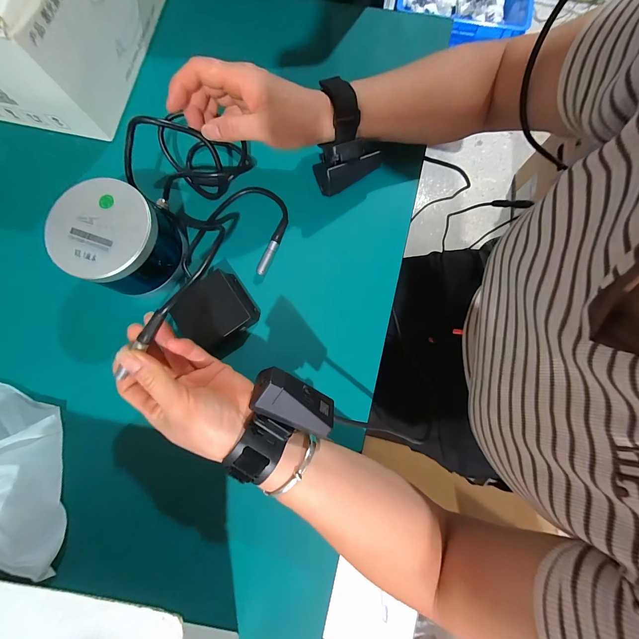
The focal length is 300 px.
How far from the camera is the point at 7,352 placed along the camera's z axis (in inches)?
13.35

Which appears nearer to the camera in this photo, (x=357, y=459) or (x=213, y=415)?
(x=213, y=415)

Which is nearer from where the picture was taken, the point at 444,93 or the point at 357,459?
the point at 357,459

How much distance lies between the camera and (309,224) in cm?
35.3

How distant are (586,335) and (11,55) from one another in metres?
0.528

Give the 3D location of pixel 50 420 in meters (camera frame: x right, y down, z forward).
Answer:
(-0.278, 0.104, 0.308)

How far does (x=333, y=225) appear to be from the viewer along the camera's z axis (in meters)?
0.354

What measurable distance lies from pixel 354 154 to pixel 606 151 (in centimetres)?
20.0

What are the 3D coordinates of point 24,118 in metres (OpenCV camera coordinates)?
(-0.369, -0.252, 0.372)

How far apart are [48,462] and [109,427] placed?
56mm

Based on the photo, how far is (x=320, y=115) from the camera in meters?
0.283

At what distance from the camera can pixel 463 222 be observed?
3.660 feet

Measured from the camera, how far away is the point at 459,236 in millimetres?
1099

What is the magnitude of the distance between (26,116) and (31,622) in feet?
1.678

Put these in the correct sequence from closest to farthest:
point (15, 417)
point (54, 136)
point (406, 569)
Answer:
point (406, 569), point (15, 417), point (54, 136)

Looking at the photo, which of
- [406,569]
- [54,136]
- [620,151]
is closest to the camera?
[620,151]

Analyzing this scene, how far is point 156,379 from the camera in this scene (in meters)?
0.228

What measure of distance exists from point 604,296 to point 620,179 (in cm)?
8.9

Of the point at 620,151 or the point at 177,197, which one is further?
the point at 177,197

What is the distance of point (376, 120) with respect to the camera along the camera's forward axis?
12.02 inches

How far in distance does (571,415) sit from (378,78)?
1.121ft

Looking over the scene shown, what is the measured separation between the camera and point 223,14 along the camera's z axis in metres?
0.407

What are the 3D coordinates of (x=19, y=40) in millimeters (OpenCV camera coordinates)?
(-271, -251, 268)
